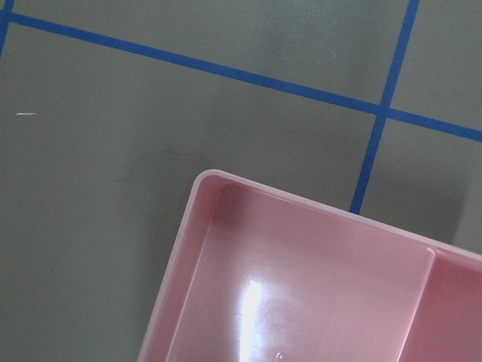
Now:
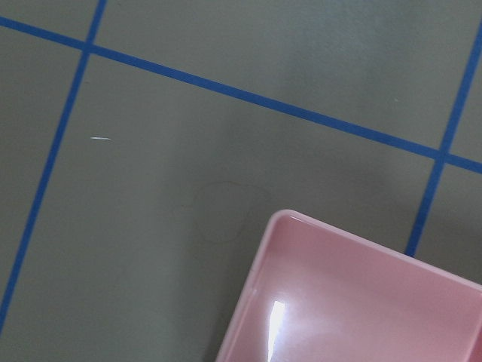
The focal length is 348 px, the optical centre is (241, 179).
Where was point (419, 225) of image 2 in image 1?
[363, 184]
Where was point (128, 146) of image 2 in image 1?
[57, 119]
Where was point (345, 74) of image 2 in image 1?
[281, 30]
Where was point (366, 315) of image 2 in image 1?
[314, 279]
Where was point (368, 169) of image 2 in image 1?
[309, 129]
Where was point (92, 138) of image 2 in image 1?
[17, 114]
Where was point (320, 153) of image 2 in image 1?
[259, 115]
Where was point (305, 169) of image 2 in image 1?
[245, 133]
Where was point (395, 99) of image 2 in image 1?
[334, 55]
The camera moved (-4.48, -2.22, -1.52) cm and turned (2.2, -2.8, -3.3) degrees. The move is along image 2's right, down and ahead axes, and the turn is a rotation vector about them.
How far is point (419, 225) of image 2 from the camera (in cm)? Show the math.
Same point in image 1: (363, 184)
Lens distortion: small
Without the rotation = (363, 184) rotated by (-2.2, 2.8, 3.3) degrees = (382, 205)
Parallax in x = 382 − 419 = -37 px
Pixels from centre = 382 − 241 = 141 px
Depth = (focal length × move right − pixels from centre × move ahead) / parallax = (348 × (-4.48) − 141 × (-1.52)) / (-37) = (-1559.04 − (-214.32)) / (-37) = -1344.72 / (-37) = 36.3 cm
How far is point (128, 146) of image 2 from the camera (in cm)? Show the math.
Same point in image 1: (57, 119)
Lens distortion: small
Without the rotation = (57, 119) rotated by (-2.2, 2.8, 3.3) degrees = (83, 124)
Parallax in x = 83 − 128 = -45 px
Pixels from centre = 83 − 241 = -158 px
Depth = (focal length × move right − pixels from centre × move ahead) / parallax = (348 × (-4.48) − (-158) × (-1.52)) / (-45) = (-1559.04 − 240.16) / (-45) = -1799.2 / (-45) = 40.0 cm
